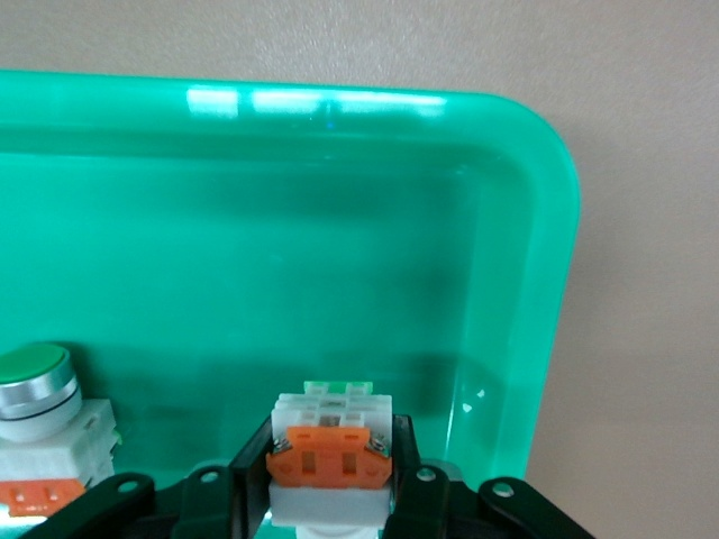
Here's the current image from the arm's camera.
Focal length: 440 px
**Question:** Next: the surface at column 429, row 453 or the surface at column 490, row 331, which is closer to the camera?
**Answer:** The surface at column 490, row 331.

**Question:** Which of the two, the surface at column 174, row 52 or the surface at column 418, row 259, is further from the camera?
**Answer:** The surface at column 418, row 259.

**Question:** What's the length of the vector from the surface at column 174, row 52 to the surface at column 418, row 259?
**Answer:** About 11.0 cm.

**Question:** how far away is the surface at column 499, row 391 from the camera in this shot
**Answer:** About 16.2 cm.

